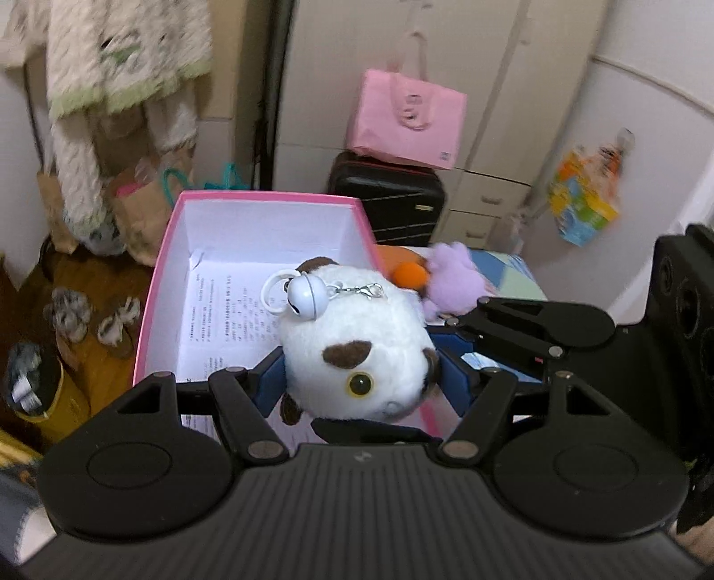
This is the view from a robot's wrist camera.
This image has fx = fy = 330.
How far does the white plush toy at column 357, row 353 lie from the point of view of this shot (centimetres)? Answer in JSON.
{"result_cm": 12.7}
Which is nearest the camera out of the black suitcase at column 388, row 196 and the open pink box at column 161, row 286? Answer in JSON.
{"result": "open pink box"}
For this image, determine the depth of the orange ball at column 408, row 275. [centimetres] Answer in JSON.
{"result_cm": 42.2}
Out of the pink bag at column 406, row 121 and the purple plush at column 455, row 279, which is closer in? Answer in JSON.
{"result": "purple plush"}
Tell me the distance between the purple plush at column 455, row 279 and the white bell keychain at column 301, row 300. [centimetres] Answer in JSON.
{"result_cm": 30.6}
Tell me the distance from the camera to the surface at column 176, row 291. [centimetres] Answer in JSON.
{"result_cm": 30.9}
How much distance lies between the pink bag at column 406, row 121 and the black suitcase at column 388, row 196, point to point (centimetres)? Answer in JSON.
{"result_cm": 23.2}
